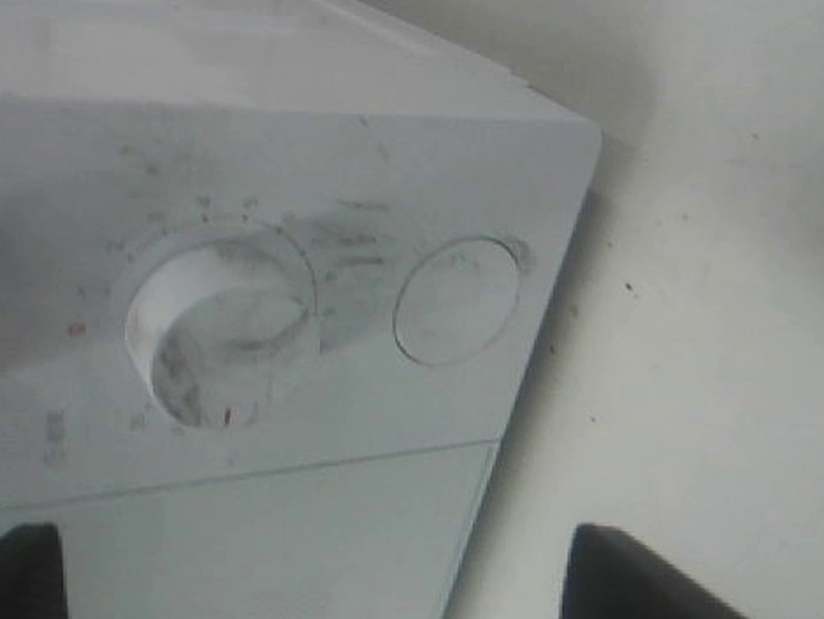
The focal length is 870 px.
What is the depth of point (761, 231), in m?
0.19
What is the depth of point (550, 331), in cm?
25.4
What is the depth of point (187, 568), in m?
0.23
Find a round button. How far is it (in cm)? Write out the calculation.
Location: (457, 299)
Opposite edges: (416, 362), (496, 242)
Size in pixels = √((496 - 416)² + (362 - 242)²) = 144 px
Physical size ≈ 3.5 cm
Distance from the camera = focal length × physical size / size in pixels = 870 × 3.5 / 144 = 21.1 cm
